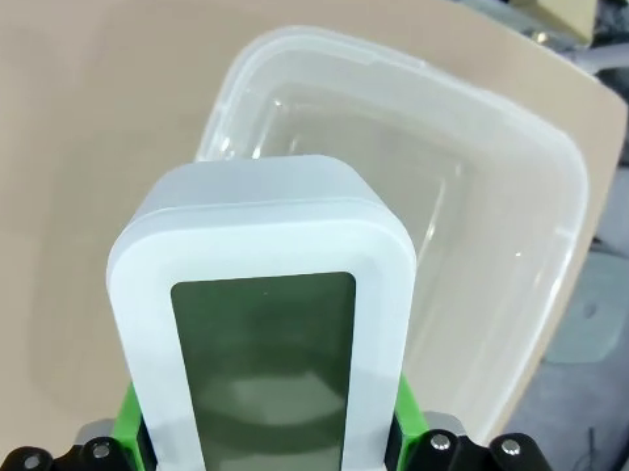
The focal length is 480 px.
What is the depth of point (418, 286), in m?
0.343
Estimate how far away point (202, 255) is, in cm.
9.0
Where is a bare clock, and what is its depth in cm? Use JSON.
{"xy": [269, 354], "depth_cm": 10.1}
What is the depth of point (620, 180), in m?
1.210
